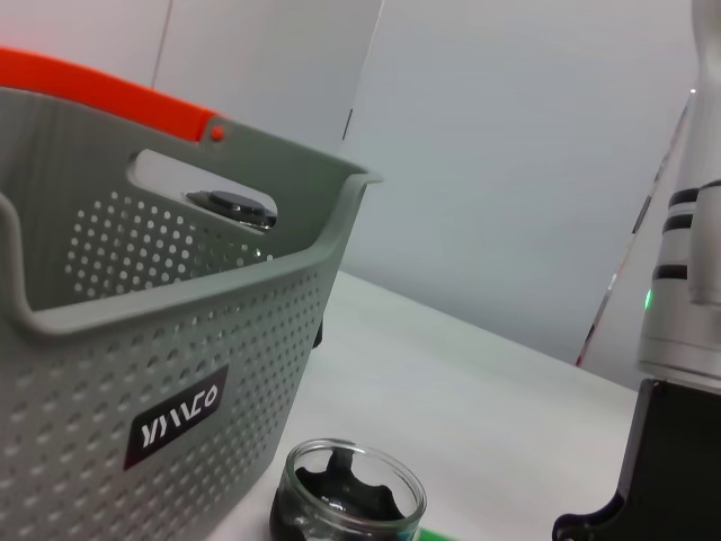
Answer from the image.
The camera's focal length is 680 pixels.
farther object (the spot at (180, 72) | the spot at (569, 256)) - The spot at (569, 256).
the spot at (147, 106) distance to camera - 45.2 cm.
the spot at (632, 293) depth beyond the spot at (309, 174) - 44.1 cm.
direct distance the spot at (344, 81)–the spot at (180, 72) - 33.5 cm.
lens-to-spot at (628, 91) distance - 82.6 cm.
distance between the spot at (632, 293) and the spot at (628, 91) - 24.5 cm.
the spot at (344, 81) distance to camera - 89.1 cm.
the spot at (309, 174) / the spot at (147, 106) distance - 12.4 cm.
